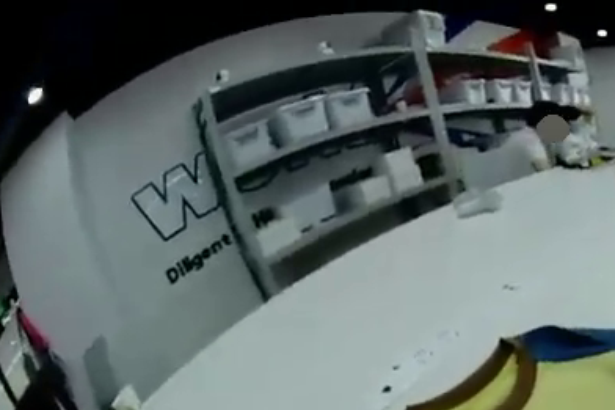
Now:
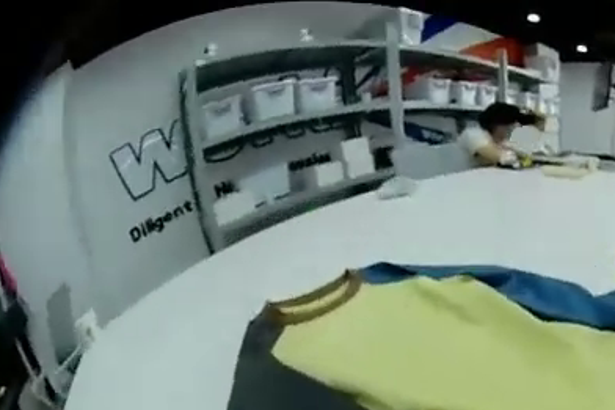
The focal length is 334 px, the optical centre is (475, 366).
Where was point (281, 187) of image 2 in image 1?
[326, 209]
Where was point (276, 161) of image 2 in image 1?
[316, 182]
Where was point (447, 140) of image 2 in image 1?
[494, 142]
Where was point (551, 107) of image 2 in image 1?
[584, 96]
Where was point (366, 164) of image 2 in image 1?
[412, 175]
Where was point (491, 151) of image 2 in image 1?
[546, 151]
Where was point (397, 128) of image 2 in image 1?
[440, 134]
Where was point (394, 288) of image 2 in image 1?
[585, 369]
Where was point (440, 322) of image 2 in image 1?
out of view
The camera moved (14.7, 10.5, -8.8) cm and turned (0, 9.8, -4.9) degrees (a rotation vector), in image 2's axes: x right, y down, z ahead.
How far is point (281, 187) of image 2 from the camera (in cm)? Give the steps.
Match in image 1: (326, 209)
Lens distortion: too large to triangulate
Depth by eye ≈ 179.0 cm
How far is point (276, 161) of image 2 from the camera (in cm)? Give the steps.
Match in image 1: (316, 182)
Lens distortion: too large to triangulate
Depth by eye ≈ 189.3 cm
